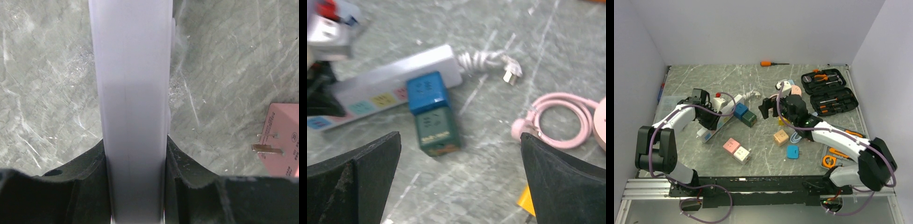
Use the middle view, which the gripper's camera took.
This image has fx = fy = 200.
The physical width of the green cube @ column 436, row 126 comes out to 6 cm.
